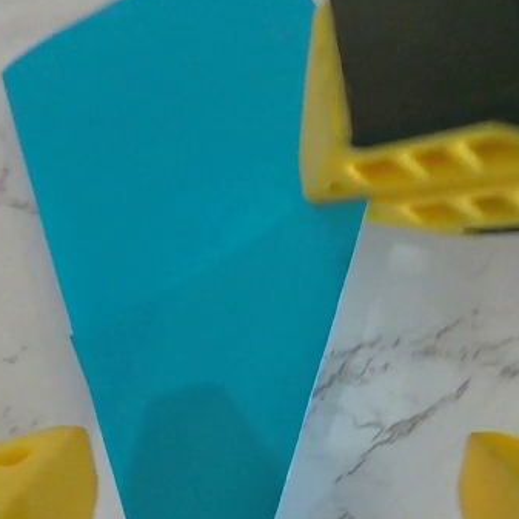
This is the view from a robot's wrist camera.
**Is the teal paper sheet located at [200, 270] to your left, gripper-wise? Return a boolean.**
true

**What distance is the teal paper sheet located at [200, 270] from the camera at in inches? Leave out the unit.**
6.8

